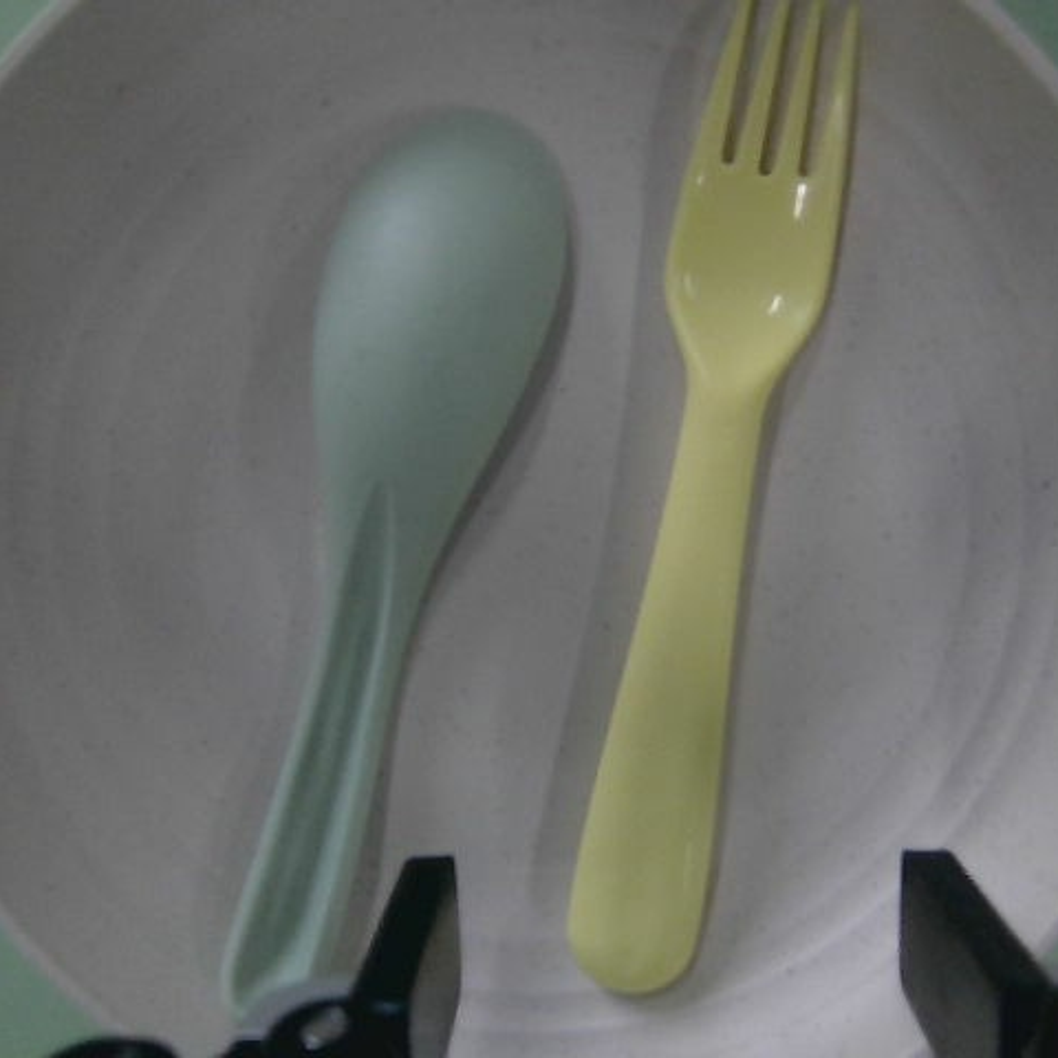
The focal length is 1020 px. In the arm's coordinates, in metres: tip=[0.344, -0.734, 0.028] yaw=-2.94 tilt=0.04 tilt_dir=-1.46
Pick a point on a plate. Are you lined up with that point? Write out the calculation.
Plate: at (975, 578)
Where the gripper would land: (671, 873)
Gap right in the image: about 0.053 m
Gap up in the image: about 0.047 m
Image right, in the arm's axes = (cos(yaw), sin(yaw)) = (cos(-2.94), sin(-2.94)) = (-0.980, -0.200)
Image up, in the arm's axes = (-sin(yaw), cos(yaw)) = (0.200, -0.980)
Move = gap right * image right + gap up * image up = 0.053 * (-0.980, -0.200) + 0.047 * (0.200, -0.980) = (-0.043, -0.057) m
Target = tip + move = (0.344, -0.734) + (-0.043, -0.057) = (0.301, -0.791) m
Distance to move = sqrt((-0.043)^2 + (-0.057)^2) = 0.071 m
Lined up (within 0.02 m)? 0.071 >= 0.02, so no
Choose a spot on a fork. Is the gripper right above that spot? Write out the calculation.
Fork: at (750, 270)
Where the gripper would land: (671, 873)
Gap right in the image: about 0.014 m
Gap up in the image: about 0.098 m
Image right, in the arm's axes = (cos(yaw), sin(yaw)) = (cos(-2.94), sin(-2.94)) = (-0.980, -0.200)
Image up, in the arm's axes = (-sin(yaw), cos(yaw)) = (0.200, -0.980)
Move = gap right * image right + gap up * image up = 0.014 * (-0.980, -0.200) + 0.098 * (0.200, -0.980) = (0.006, -0.099) m
Target = tip + move = (0.344, -0.734) + (0.006, -0.099) = (0.350, -0.833) m
Distance to move = sqrt(0.006^2 + (-0.099)^2) = 0.099 m
Lined up (within 0.02 m)? 0.099 >= 0.02, so no
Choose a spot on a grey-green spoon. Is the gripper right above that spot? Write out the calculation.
Grey-green spoon: at (446, 270)
Where the gripper would land: (671, 873)
Gap right in the image: about -0.033 m
Gap up in the image: about 0.099 m
Image right, in the arm's axes = (cos(yaw), sin(yaw)) = (cos(-2.94), sin(-2.94)) = (-0.980, -0.200)
Image up, in the arm's axes = (-sin(yaw), cos(yaw)) = (0.200, -0.980)
Move = gap right * image right + gap up * image up = -0.033 * (-0.980, -0.200) + 0.099 * (0.200, -0.980) = (0.052, -0.090) m
Target = tip + move = (0.344, -0.734) + (0.052, -0.090) = (0.396, -0.824) m
Distance to move = sqrt(0.052^2 + (-0.090)^2) = 0.104 m
Lined up (within 0.02 m)? 0.104 >= 0.02, so no
